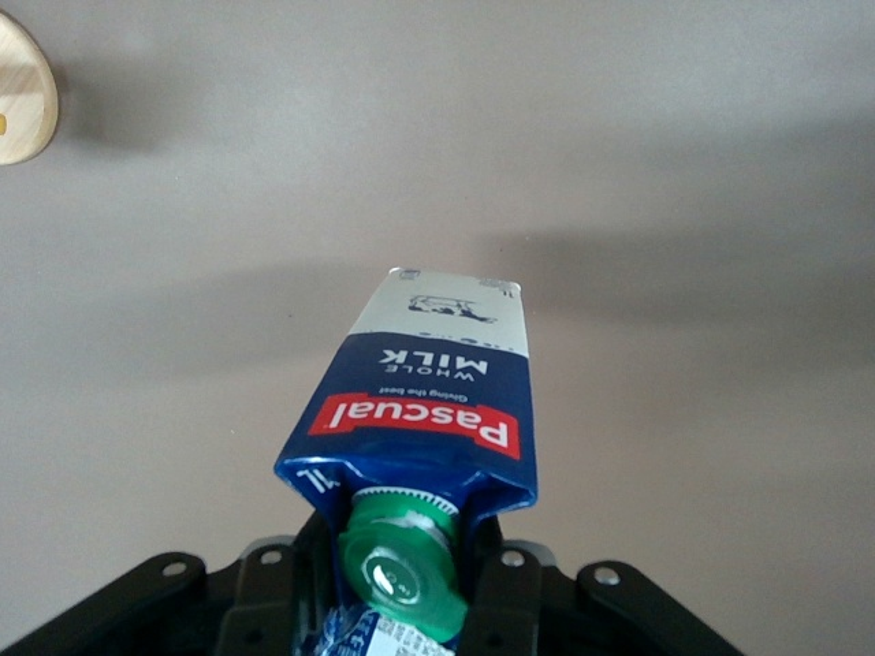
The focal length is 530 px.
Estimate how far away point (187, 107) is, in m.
0.46
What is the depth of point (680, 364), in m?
0.53
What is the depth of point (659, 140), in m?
0.46
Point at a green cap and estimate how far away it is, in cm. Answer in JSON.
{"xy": [397, 543], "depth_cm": 12.2}
